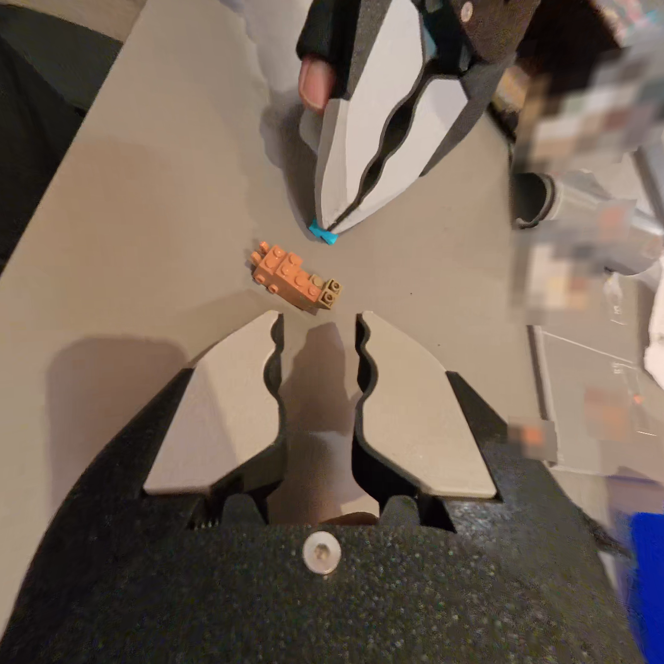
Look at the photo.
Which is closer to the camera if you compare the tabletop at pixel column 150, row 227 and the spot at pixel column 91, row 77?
The closer one is the tabletop at pixel column 150, row 227.
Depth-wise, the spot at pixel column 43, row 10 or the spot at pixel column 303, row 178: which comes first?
The closer one is the spot at pixel column 303, row 178.
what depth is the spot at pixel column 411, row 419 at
Its depth is about 7.9cm.
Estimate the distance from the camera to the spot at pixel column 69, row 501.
I'd estimate 5.7cm.
